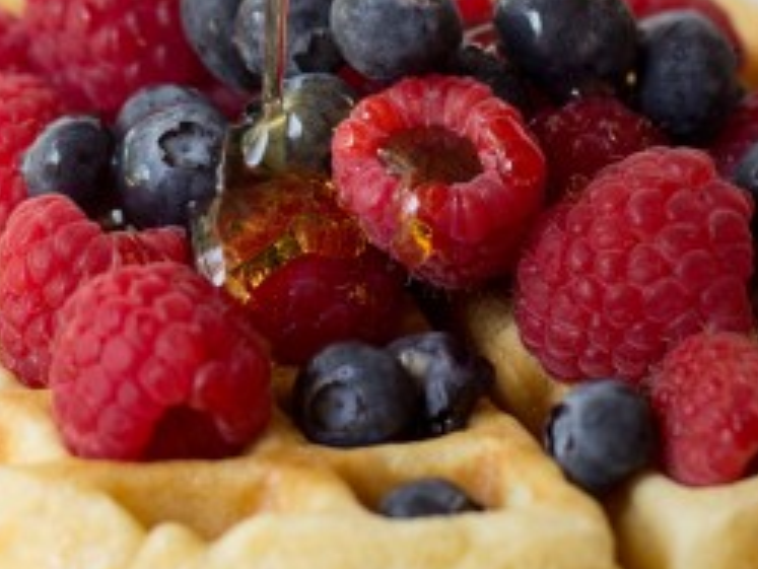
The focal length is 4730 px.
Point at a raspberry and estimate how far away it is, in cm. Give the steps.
Position in the image: (634, 266)
Edge pixels: (528, 345), (738, 190)
Size in the image = √((738 - 528)² + (345 - 190)²) = 261 px
Real size ≈ 2.8 cm
Depth = focal length · real size / size in the image = 4730 · 2.8 / 261 = 50.7 cm
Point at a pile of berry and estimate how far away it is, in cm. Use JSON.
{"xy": [379, 199], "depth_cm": 50.4}
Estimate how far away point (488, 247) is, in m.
0.505
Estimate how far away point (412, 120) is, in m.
0.512
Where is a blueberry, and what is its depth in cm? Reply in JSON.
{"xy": [564, 28], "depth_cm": 52.8}
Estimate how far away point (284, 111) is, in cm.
52.5
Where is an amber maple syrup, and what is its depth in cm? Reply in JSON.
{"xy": [260, 147], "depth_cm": 52.2}
